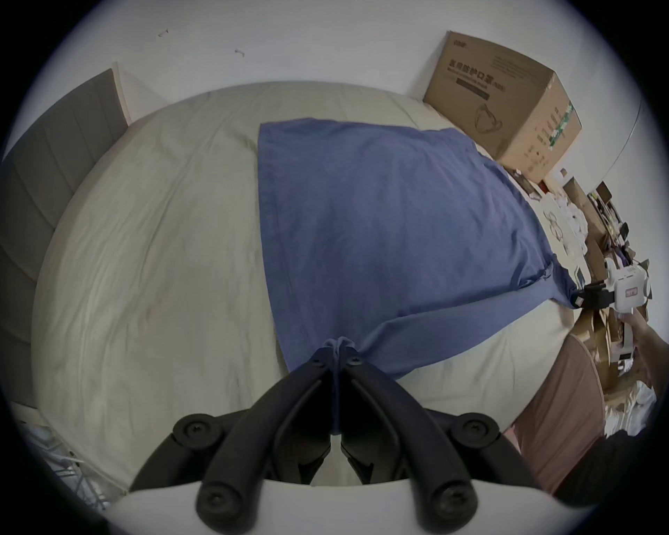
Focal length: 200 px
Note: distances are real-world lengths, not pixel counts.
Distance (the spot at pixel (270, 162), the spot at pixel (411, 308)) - 27.1 cm.
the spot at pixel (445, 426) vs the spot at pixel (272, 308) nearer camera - The spot at pixel (445, 426).
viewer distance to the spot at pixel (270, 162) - 25.8 cm.
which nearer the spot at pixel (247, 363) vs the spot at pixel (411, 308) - The spot at pixel (247, 363).
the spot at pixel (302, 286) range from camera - 17.8 cm.
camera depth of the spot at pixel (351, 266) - 19.3 cm.
